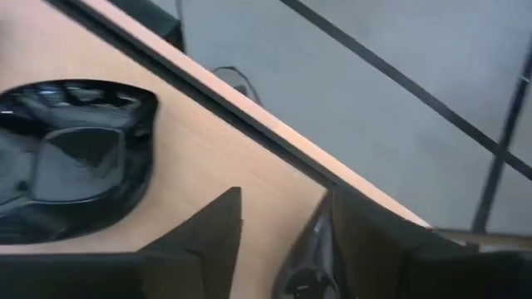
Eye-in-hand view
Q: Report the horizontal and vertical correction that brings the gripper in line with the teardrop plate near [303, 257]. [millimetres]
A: Shift 13 millimetres right and 58 millimetres down.
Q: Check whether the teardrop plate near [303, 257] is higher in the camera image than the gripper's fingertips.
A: Nope.
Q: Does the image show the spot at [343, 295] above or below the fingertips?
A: In the image, the spot at [343, 295] is below the fingertips.
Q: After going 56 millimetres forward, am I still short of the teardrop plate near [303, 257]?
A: Nope.
